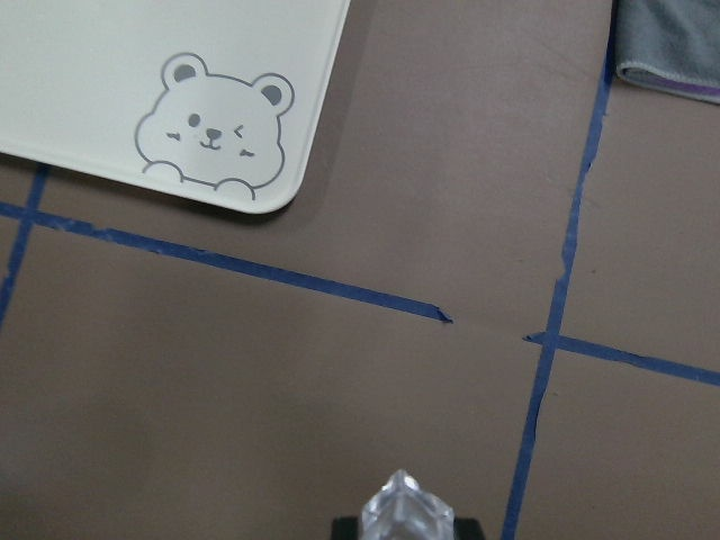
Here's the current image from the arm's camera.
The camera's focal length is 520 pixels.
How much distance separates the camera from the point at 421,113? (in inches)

15

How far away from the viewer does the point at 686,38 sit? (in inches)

15

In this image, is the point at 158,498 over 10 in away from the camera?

yes

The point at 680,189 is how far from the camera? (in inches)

15

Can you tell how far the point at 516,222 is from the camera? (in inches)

15

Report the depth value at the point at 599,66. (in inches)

16

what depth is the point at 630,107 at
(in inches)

16

